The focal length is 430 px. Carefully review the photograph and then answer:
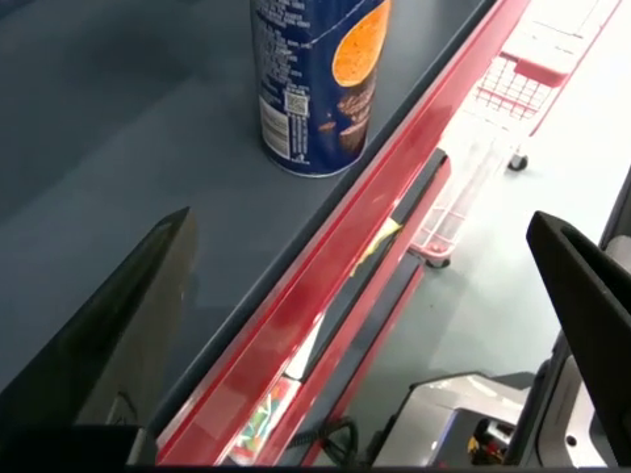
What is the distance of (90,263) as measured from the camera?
0.755 feet

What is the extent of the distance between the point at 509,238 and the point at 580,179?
0.386 meters

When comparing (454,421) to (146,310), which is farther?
(454,421)

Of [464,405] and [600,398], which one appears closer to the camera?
[600,398]

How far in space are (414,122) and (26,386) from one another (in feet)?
0.883

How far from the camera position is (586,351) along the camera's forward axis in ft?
0.329

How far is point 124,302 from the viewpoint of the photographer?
0.093 m

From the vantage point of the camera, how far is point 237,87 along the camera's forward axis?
299 millimetres

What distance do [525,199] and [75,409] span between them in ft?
5.080

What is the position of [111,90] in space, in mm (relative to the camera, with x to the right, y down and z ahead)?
(-138, -99, 298)

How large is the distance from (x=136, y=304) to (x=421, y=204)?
2.408 ft

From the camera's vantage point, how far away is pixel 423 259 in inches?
46.33

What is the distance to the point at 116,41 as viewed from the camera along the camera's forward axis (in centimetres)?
32.5

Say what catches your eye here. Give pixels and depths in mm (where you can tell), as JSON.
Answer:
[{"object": "red edge strip", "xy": [425, 118], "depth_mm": 303}, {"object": "dark grey shelf", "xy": [70, 145], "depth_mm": 273}, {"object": "red wire cart", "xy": [525, 72]}]

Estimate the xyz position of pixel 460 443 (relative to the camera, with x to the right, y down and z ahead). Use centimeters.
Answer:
(29.7, 42.4, 86.1)

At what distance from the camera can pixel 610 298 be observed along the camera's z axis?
94 mm

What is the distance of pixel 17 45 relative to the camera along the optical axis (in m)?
0.323

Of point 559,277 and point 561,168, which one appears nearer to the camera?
point 559,277
